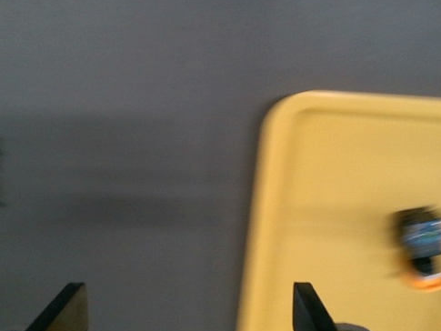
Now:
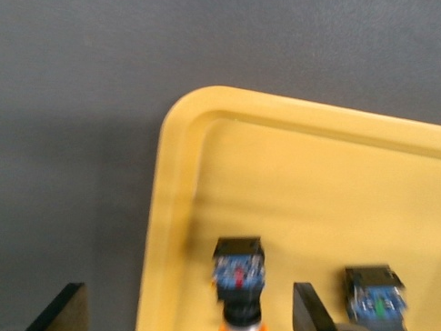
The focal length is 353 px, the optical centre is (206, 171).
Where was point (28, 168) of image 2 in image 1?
[150, 169]
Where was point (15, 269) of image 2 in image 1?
[140, 249]
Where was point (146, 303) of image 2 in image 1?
[255, 257]
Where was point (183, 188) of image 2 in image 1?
[279, 169]
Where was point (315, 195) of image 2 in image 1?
[373, 162]
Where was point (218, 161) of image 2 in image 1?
[300, 145]
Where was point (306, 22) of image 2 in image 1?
[361, 37]
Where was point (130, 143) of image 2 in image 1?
[231, 140]
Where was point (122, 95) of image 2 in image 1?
[224, 105]
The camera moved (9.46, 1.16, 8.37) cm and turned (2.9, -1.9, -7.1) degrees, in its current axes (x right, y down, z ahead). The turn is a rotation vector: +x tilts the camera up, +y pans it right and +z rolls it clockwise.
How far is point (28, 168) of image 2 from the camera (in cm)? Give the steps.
Same point in image 1: (150, 169)
Lens distortion: small
With the camera's turn undone = (150, 169) rotated by (-2.9, 1.9, 7.1) degrees = (161, 181)
Disparity in x = 161 - 28 = 133 px
Pixels from centre = 161 - 206 = -45 px
Depth = (focal length * move right - pixels from centre * move ahead) / disparity = (353 * 9.46 - (-45) * 8.37) / 133 = (3339.38 - (-376.65)) / 133 = 3716.03 / 133 = 27.9 cm
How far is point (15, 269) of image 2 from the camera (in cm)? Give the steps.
Same point in image 1: (140, 249)
Lens distortion: small
With the camera's turn undone = (140, 249) rotated by (-2.9, 1.9, 7.1) degrees = (141, 259)
Disparity in x = 141 - 15 = 126 px
Pixels from centre = 141 - 206 = -65 px
Depth = (focal length * move right - pixels from centre * move ahead) / disparity = (353 * 9.46 - (-65) * 8.37) / 126 = (3339.38 - (-544.05)) / 126 = 3883.43 / 126 = 30.8 cm
